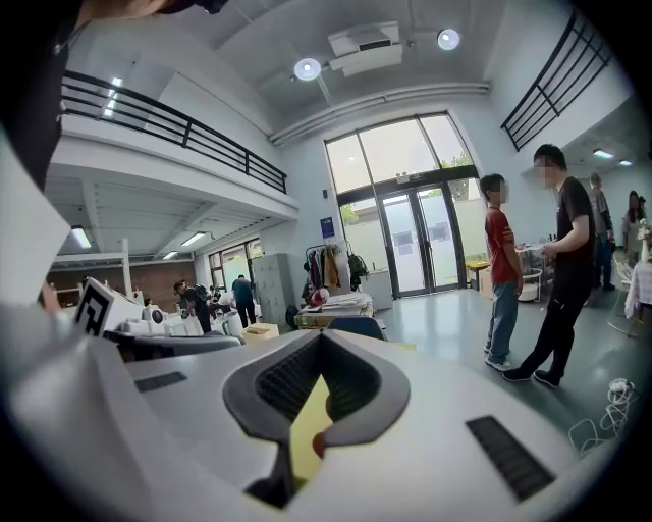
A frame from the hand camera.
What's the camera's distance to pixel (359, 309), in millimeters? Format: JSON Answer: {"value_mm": 2306}
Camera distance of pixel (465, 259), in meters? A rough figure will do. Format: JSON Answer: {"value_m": 2.67}
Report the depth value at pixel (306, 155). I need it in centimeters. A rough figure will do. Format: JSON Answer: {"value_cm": 366}
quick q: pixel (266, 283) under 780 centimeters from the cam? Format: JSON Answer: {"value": true}
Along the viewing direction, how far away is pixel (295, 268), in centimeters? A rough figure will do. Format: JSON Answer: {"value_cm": 390}
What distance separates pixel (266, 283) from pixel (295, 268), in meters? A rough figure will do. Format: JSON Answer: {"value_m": 0.84}
